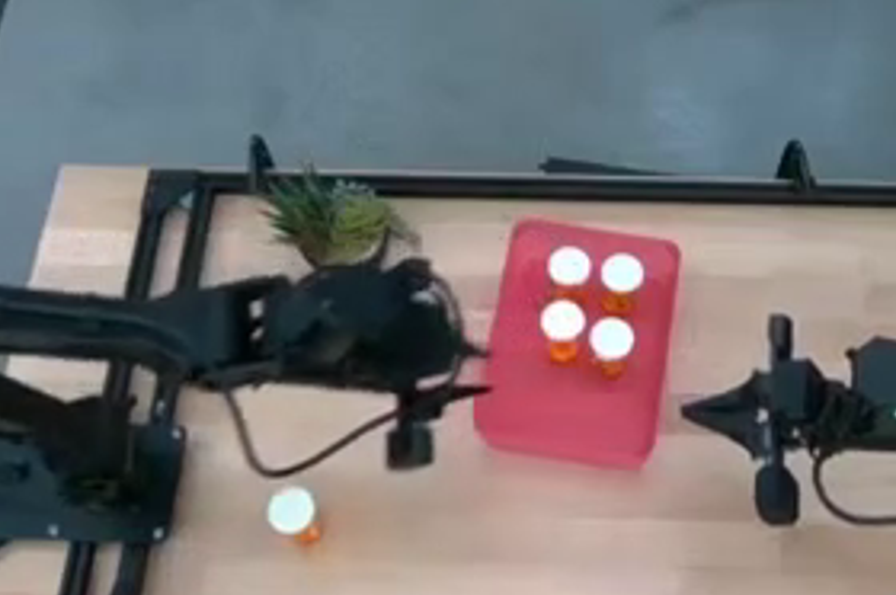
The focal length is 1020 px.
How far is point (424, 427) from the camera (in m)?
0.85
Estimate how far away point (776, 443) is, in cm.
89.9
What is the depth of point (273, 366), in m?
0.77
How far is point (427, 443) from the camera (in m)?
0.85
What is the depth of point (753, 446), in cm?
89.8
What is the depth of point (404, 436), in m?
0.85
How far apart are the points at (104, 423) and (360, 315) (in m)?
0.32
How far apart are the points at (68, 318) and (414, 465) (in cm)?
28.5
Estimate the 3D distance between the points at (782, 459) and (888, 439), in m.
0.09
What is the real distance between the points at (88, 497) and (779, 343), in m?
0.65
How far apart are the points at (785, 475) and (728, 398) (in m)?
0.09
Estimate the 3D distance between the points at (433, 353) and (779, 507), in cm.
32.2
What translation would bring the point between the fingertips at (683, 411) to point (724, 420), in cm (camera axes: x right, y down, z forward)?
3.4, 0.7, -2.6
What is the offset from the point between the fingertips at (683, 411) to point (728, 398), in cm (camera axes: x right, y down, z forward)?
3.9, -1.3, -1.8
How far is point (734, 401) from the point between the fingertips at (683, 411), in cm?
5.0
